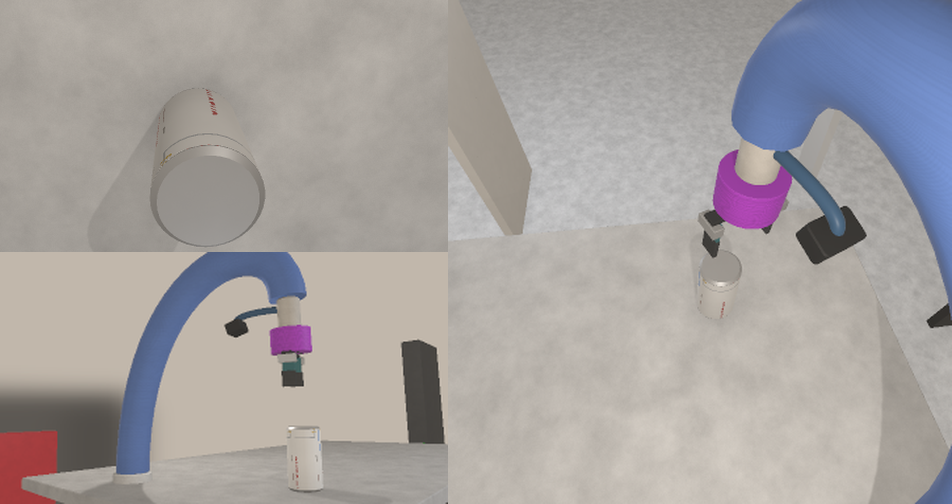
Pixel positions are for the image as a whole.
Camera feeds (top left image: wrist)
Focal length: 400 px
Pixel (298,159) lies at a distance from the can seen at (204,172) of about 163 mm.
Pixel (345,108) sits 350 mm from the camera.
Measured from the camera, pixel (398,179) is 383 mm away.
